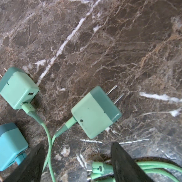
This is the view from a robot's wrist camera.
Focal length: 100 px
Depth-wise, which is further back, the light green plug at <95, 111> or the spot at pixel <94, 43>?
Looks like the spot at pixel <94, 43>.

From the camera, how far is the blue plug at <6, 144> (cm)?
Looks like 12.5 cm.

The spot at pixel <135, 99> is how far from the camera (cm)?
13.7 cm, roughly.

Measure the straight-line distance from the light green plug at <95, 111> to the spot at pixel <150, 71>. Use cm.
Around 8.5 cm, point to point.

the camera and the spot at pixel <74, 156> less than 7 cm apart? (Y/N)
N

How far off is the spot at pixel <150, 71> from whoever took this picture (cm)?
Somewhere near 13.6 cm.

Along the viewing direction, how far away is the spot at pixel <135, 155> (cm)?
About 13.3 cm.

